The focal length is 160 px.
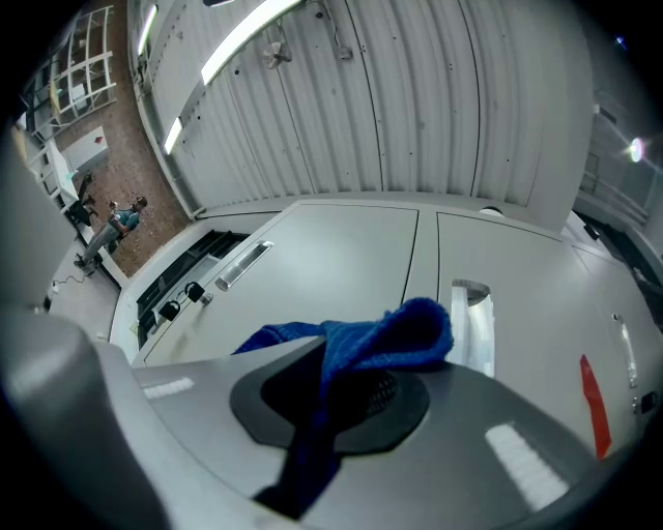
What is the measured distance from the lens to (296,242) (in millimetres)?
230

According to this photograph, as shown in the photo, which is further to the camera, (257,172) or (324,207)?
(257,172)

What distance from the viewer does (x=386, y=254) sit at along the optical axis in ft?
0.574

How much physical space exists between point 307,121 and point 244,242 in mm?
1439

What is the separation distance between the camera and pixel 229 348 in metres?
0.120

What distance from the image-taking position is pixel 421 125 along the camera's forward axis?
79.5cm

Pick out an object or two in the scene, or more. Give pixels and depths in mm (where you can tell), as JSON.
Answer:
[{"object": "cloth", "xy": [356, 347]}, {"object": "cream doors", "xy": [332, 255], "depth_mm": 192}]

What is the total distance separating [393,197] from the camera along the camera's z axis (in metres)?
1.166

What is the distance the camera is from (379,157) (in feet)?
3.538

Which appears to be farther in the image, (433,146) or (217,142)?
(217,142)

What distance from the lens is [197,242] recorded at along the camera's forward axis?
8.670ft

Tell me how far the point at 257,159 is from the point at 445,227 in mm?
2109

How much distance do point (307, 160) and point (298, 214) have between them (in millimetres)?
1378

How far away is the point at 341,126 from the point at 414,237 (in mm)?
1345

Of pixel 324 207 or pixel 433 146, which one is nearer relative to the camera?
pixel 324 207

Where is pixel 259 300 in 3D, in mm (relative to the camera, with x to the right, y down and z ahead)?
(-82, 43, 159)

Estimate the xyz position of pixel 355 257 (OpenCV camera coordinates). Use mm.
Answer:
(25, -5, 181)

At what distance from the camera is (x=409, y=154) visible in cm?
96.5
